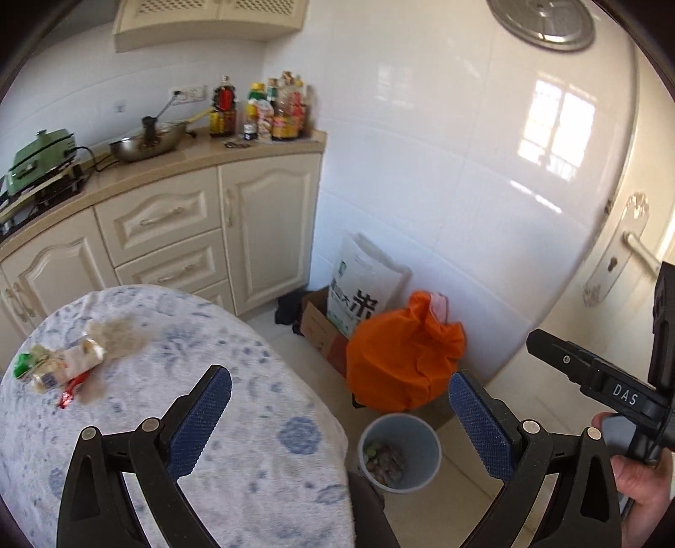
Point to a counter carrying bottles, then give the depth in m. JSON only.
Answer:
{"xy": [273, 148], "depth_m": 0.748}

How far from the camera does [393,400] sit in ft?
2.302

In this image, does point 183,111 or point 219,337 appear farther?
point 183,111

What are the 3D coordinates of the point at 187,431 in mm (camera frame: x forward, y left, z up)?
(66, 49, -45)

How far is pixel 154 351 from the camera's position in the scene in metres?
0.254

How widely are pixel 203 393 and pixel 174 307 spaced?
11.32 inches

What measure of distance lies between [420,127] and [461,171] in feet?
0.550

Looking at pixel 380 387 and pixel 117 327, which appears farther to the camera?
pixel 380 387

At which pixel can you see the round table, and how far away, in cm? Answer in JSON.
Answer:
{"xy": [236, 421], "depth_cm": 21.9}

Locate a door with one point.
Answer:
(633,253)

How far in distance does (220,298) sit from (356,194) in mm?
656

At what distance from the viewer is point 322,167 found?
36.56 inches

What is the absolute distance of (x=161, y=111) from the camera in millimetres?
727

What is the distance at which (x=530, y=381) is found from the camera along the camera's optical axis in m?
0.486

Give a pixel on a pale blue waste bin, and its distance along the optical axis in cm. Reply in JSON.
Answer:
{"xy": [398, 453], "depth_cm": 75.7}

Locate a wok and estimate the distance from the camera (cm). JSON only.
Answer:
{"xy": [147, 143], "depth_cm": 55.5}

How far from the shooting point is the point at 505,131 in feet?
1.398

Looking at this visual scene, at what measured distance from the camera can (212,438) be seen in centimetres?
20.1

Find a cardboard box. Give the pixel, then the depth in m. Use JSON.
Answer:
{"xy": [322, 326], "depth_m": 1.026}

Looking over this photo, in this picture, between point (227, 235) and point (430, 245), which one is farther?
point (227, 235)

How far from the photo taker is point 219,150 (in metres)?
0.675

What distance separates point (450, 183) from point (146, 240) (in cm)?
88.3

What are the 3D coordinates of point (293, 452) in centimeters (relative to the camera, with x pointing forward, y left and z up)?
(20.8, 4.1, -14.6)
